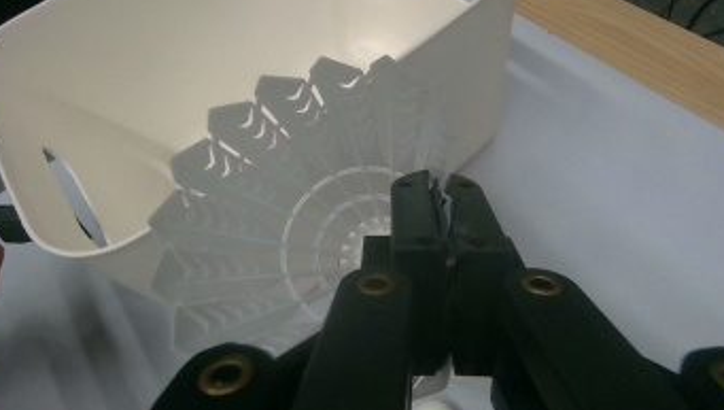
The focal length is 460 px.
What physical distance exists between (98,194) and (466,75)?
0.720ft

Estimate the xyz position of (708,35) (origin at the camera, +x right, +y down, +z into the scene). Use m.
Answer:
(0.912, -0.448, 1.145)

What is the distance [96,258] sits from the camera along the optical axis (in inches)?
6.64

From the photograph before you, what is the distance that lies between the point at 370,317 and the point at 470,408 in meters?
0.218

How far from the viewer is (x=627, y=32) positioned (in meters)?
0.391

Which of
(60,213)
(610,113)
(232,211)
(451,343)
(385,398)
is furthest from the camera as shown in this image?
(610,113)

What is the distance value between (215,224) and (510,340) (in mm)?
121

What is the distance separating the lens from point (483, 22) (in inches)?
8.40

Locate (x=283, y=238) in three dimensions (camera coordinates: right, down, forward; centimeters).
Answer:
(-2.8, 1.2, 16.8)

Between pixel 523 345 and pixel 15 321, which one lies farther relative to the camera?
pixel 15 321

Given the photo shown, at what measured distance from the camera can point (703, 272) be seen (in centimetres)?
26.4

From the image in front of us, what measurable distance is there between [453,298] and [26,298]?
374mm

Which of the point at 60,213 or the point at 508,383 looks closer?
the point at 508,383

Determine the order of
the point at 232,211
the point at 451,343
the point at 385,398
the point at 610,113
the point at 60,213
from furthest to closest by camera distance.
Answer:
the point at 610,113 > the point at 60,213 > the point at 232,211 > the point at 451,343 > the point at 385,398

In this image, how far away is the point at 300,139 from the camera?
169mm

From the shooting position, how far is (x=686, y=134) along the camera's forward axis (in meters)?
0.310

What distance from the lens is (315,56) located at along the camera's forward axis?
39.7 cm

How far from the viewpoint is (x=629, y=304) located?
264 millimetres

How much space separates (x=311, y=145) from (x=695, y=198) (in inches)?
10.36

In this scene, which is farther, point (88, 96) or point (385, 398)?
point (88, 96)

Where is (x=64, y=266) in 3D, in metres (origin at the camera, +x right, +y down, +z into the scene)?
(-0.219, 0.045, 0.353)

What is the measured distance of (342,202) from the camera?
17.0 centimetres

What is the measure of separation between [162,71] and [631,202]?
1.084 feet
